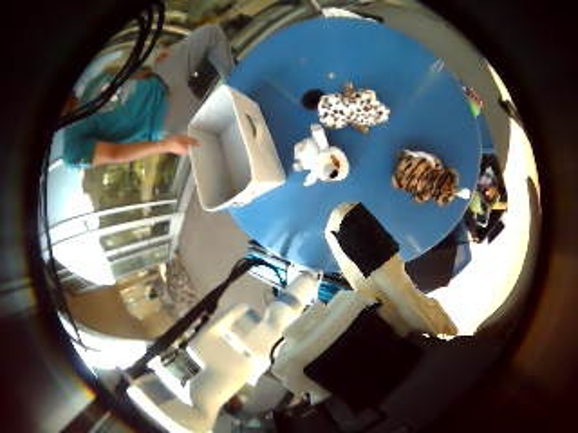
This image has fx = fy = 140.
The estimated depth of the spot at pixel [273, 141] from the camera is 41.8 centimetres.
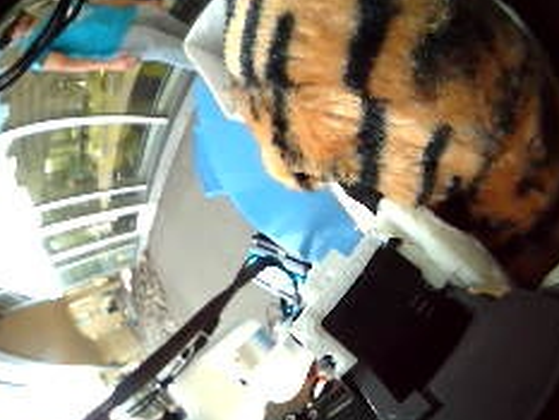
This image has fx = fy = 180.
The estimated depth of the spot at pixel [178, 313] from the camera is 316.2 centimetres.
